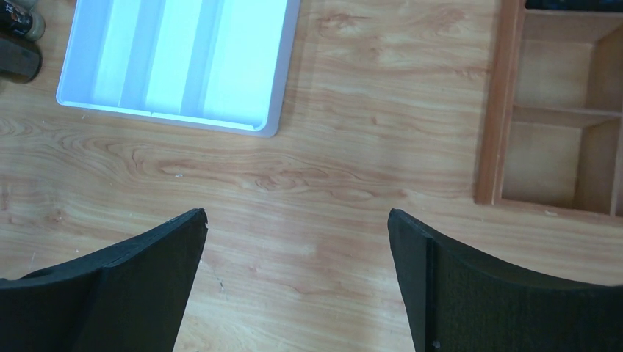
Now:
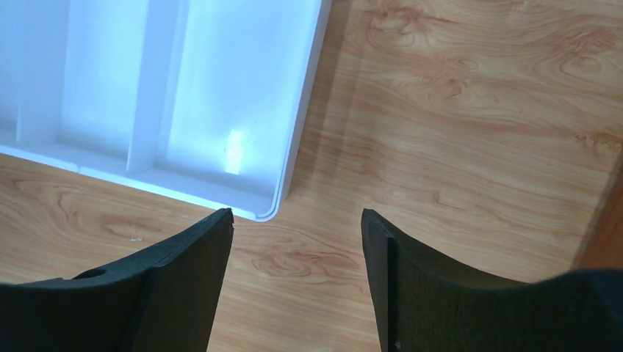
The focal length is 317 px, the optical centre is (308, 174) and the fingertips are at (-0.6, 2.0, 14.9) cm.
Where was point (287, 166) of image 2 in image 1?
[274, 98]
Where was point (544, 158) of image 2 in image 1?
[438, 87]
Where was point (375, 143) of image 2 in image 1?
[330, 91]
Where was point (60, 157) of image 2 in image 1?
[142, 109]
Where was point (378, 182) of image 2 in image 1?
[335, 115]
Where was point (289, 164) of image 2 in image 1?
[275, 101]
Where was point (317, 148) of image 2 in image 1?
[294, 99]
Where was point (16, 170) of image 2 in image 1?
[108, 138]
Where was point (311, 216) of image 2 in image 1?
[294, 144]
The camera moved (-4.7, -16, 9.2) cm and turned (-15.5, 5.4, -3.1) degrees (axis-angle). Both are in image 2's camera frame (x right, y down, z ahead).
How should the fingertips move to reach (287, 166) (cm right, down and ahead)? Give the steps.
Same point in image 1: (274, 98)
Lens distortion: small
With the camera's turn undone = (274, 98) rotated by (15.5, -5.4, 3.1) degrees = (245, -7)
Shift in y = -7 - 166 = -173 px
Pixels from centre = -7 - 174 = -181 px
Depth = (focal length * move down - pixels from centre * move ahead) / shift = (317 * (-16) - (-181) * 9.2) / (-173) = (-5072 - (-1665.2)) / (-173) = -3406.8 / (-173) = 19.7 cm
Right of the camera = (x - centre x) * depth / focal length = (287 - 308) * 19.7 / 317 = -1.3 cm
Down from the camera = (y - centre y) * depth / focal length = (166 - 174) * 19.7 / 317 = -0.5 cm
Offset = (right, down, depth) - fingertips = (-1.3, -0.5, 19.7) - (-0.6, 2.0, 14.9) = (-0.7, -2.5, 4.8) cm
Between the fingers? no
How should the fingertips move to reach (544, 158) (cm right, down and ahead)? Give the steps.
Same point in image 1: (438, 87)
Lens distortion: small
With the camera's turn undone = (438, 87) rotated by (15.5, -5.4, 3.1) degrees = (424, -3)
Shift in y = -3 - 158 = -161 px
Pixels from centre = -3 - 174 = -177 px
Depth = (focal length * move down - pixels from centre * move ahead) / shift = (317 * (-16) - (-177) * 9.2) / (-161) = (-5072 - (-1628.4)) / (-161) = -3443.6 / (-161) = 21.4 cm
Right of the camera ~ 16.1 cm
Down from the camera ~ -1.1 cm
Offset = (right, down, depth) - fingertips = (16.1, -1.1, 21.4) - (-0.6, 2.0, 14.9) = (16.7, -3.1, 6.5) cm
Between the fingers? no
